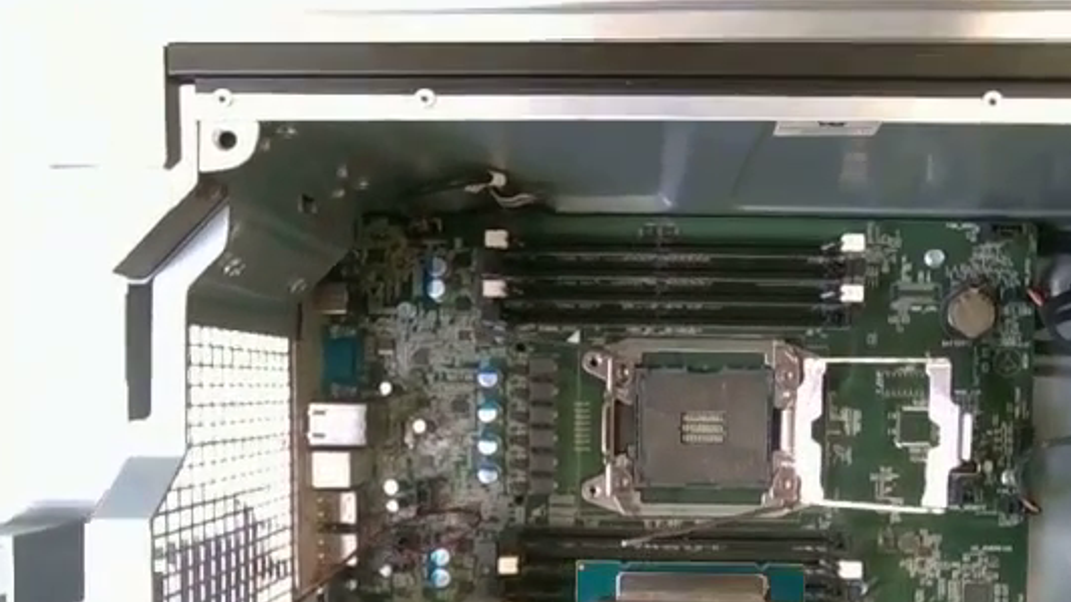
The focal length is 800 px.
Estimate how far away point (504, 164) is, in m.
0.28
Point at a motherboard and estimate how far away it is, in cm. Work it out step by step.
Location: (794, 391)
Opposite edges: (375, 470), (1013, 484)
Apparent size = √((1013 - 375)² + (484 - 470)²) = 638 px
True size ≈ 27.9 cm
Distance = focal length · true size / apparent size = 800 · 27.9 / 638 = 35.0 cm
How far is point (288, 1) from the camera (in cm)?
19.3
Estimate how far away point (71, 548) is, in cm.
36.2
